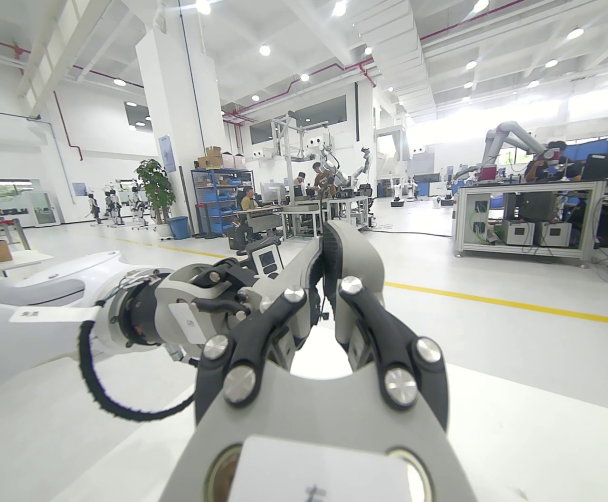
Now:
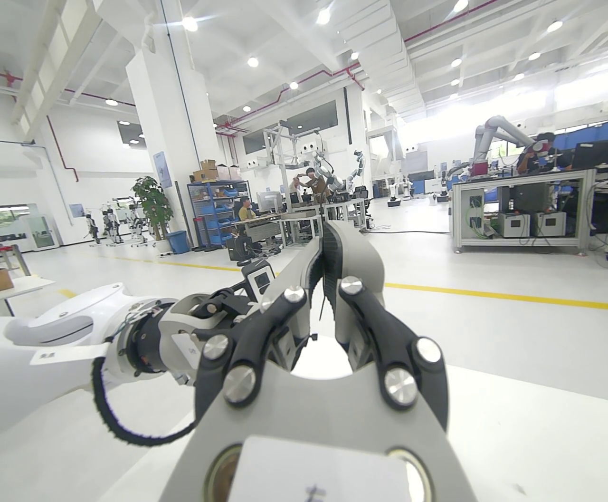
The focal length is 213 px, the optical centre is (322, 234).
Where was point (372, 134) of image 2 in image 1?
[380, 132]
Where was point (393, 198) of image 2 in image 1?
[397, 199]
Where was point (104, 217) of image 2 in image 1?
[106, 198]
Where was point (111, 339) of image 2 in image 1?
[102, 303]
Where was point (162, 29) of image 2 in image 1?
[175, 10]
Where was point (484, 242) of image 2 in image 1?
[486, 248]
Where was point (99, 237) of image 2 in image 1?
[101, 218]
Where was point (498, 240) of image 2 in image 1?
[500, 246]
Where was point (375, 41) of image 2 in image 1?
[390, 36]
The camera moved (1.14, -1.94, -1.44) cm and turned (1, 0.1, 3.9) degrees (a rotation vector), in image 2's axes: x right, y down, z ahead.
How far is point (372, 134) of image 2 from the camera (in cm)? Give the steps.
In image 1: (380, 132)
Lens distortion: small
With the camera's turn undone = (380, 132) rotated by (-1, -0.1, -3.9) degrees = (372, 133)
Shift in y = 133 − 134 = -1 px, too small to triangulate
Depth ≈ 685.9 cm
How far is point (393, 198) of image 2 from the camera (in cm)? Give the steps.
In image 1: (397, 199)
Lens distortion: small
With the camera's turn undone = (397, 199) rotated by (-1, -0.1, -3.9) degrees = (394, 198)
Shift in x = 394 − 393 = 1 px, too small to triangulate
Depth ≈ 683.2 cm
